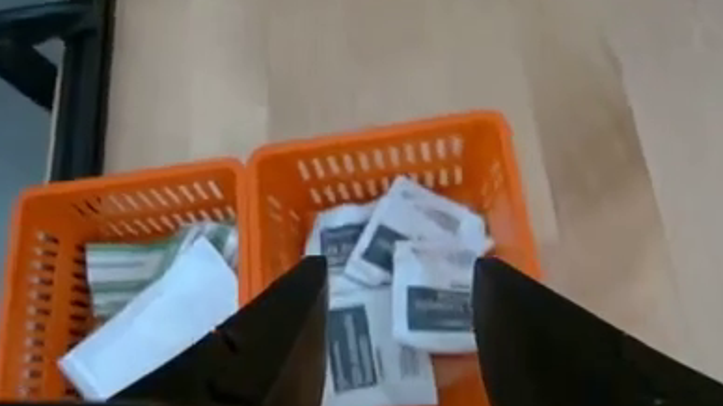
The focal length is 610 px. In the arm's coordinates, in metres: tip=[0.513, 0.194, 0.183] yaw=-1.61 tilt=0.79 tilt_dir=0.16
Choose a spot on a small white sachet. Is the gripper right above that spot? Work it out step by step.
Small white sachet: pixel (377, 371)
Spot straight below the gripper: (450, 380)
Offset right in the picture ≈ -0.031 m
Offset up in the picture ≈ 0.004 m
Picture right, in the arm's axes = (cos(yaw), sin(yaw)) = (cos(-1.61), sin(-1.61)) = (-0.039, -0.999)
Picture up, in the arm's axes = (-sin(yaw), cos(yaw)) = (0.999, -0.039)
Move = offset right * picture right + offset up * picture up = -0.031 * (-0.039, -0.999) + 0.004 * (0.999, -0.039) = (0.005, 0.031) m
Goal = tip + move = (0.513, 0.194) + (0.005, 0.031) = (0.518, 0.225) m
Distance to move = sqrt(0.005^2 + 0.031^2) = 0.031 m
Lined up (within 0.02 m)? 0.031 >= 0.02, so no
